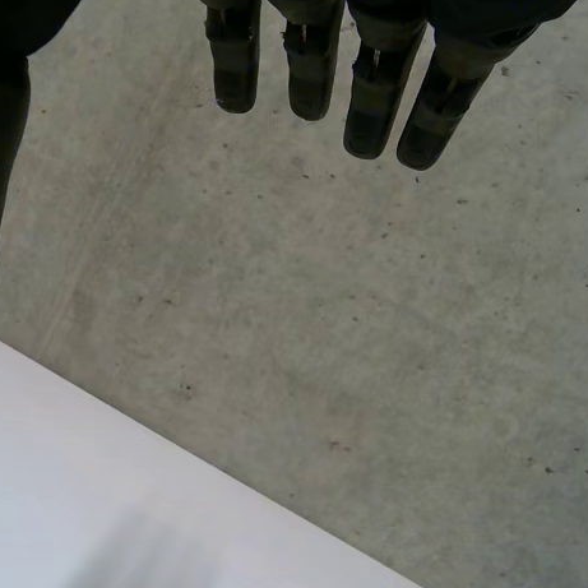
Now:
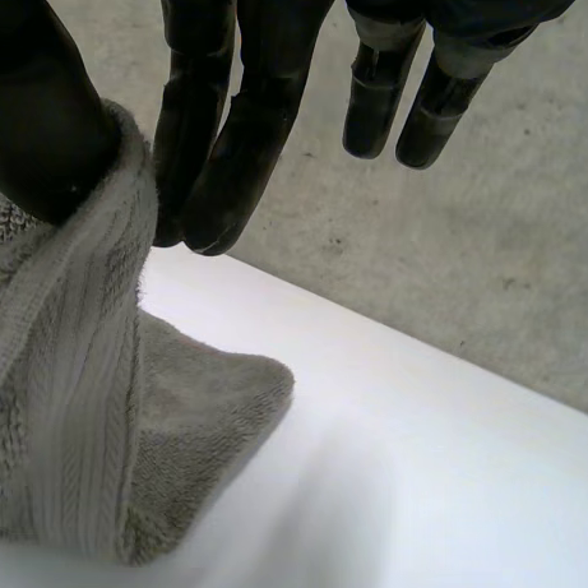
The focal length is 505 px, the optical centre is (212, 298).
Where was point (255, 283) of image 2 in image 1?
[102, 426]
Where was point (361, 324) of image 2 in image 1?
[203, 475]
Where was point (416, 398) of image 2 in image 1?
[249, 569]
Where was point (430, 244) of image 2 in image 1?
[270, 402]
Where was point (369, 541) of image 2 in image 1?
out of view
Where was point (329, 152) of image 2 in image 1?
[188, 303]
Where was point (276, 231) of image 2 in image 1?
[128, 369]
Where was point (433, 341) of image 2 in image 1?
[266, 491]
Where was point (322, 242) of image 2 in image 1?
[172, 386]
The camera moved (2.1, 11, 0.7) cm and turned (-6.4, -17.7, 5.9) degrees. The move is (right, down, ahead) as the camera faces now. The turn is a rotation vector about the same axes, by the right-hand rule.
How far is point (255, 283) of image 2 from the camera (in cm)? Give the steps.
Same point in image 1: (102, 426)
Lens distortion: small
Corrected for the turn = (102, 426) rotated by (6.4, 17.7, -5.9) degrees = (271, 368)
Disparity in y = 368 − 283 = 85 px
Pixels from centre = 368 − 298 = 70 px
Depth = (focal length × move down − pixels from centre × move ahead) ÷ disparity = (505 × 11 − 70 × 0.7) ÷ 85 = (5555 − 49) ÷ 85 = 5506 ÷ 85 = 64.8 cm
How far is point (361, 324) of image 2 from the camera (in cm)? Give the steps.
Same point in image 1: (203, 475)
Lens distortion: small
Corrected for the turn = (203, 475) rotated by (6.4, 17.7, -5.9) degrees = (377, 412)
Disparity in y = 412 − 324 = 88 px
Pixels from centre = 412 − 298 = 114 px
Depth = (focal length × move down − pixels from centre × move ahead) ÷ disparity = (505 × 11 − 114 × 0.7) ÷ 88 = (5555 − 79.8) ÷ 88 = 5475.2 ÷ 88 = 62.2 cm
